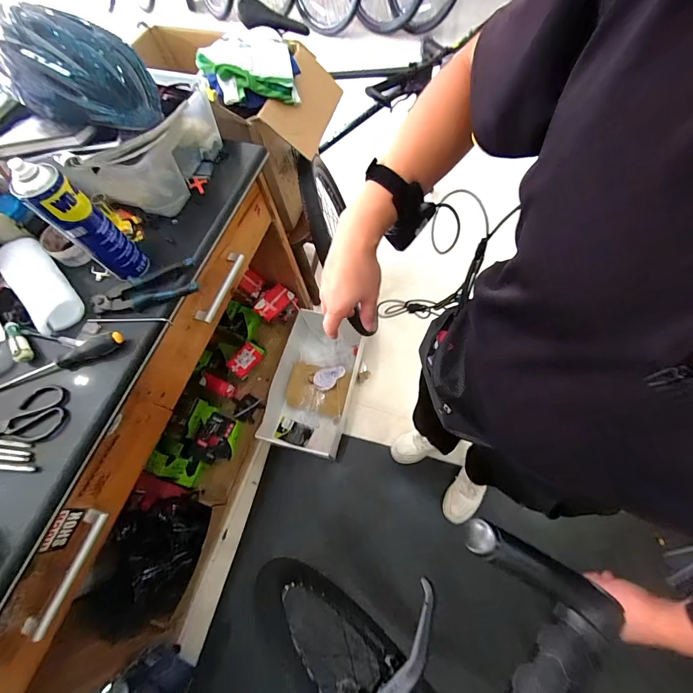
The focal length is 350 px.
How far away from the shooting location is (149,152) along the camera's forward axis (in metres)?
0.608

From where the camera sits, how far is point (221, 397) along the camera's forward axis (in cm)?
134.2

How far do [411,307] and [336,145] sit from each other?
1216mm

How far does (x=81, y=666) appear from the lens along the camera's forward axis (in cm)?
94.5

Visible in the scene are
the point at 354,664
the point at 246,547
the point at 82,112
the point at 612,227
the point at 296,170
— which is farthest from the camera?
the point at 246,547

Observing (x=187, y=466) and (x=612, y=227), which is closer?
(x=612, y=227)

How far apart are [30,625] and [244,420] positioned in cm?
73.2

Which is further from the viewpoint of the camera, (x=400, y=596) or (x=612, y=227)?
(x=400, y=596)

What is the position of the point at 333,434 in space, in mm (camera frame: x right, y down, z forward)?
(-44, 331, 1391)

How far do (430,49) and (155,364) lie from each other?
4.491 feet

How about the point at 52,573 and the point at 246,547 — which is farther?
the point at 246,547

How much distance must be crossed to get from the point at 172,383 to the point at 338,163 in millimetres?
1385

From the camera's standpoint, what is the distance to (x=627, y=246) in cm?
18.0

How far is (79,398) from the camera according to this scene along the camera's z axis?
62.1 centimetres

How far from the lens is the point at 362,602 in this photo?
1.207m

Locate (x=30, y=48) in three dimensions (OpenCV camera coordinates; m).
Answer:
(-0.489, -0.465, 0.549)

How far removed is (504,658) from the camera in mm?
1071

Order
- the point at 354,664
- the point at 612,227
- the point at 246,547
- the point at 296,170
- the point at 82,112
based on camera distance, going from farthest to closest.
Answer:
the point at 246,547 > the point at 296,170 > the point at 354,664 > the point at 82,112 > the point at 612,227

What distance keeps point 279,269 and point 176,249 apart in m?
0.591

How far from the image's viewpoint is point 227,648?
1185mm

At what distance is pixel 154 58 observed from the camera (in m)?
1.122

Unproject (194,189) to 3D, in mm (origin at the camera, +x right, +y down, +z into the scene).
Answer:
(-327, -342, 766)

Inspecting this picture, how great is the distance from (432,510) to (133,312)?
1179 millimetres
